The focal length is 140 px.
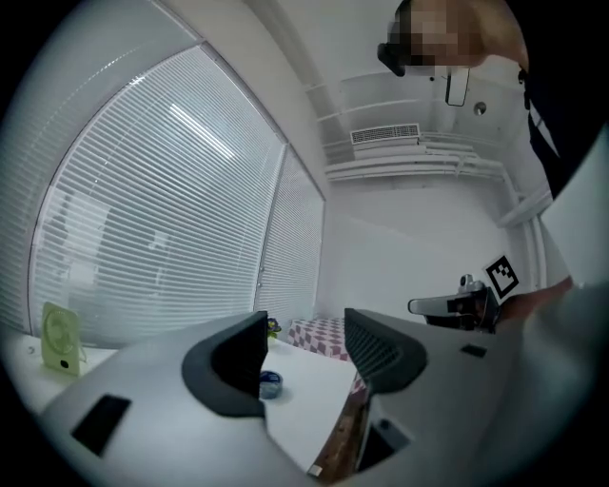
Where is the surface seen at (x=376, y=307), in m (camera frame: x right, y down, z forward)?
(0.823, 0.719, 1.452)

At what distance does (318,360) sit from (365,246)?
138.9 centimetres

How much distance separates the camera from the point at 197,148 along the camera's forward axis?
468 mm

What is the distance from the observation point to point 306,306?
4.705 feet

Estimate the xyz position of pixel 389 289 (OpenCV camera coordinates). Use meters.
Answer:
(0.967, 0.510, 1.439)

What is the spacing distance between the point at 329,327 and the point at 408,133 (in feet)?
6.834

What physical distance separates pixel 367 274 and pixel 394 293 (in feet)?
1.227

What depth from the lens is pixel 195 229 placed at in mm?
510

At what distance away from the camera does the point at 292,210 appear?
45.68 inches

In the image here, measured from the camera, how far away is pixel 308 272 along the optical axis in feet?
4.754

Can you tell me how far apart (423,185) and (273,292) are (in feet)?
7.023

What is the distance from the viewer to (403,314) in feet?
4.307

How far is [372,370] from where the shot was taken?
0.190 ft

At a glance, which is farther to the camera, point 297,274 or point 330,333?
point 297,274

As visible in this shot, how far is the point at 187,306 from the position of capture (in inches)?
18.50

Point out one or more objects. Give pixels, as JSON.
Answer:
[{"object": "tape", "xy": [270, 384]}]

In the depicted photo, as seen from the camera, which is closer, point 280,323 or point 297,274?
point 280,323
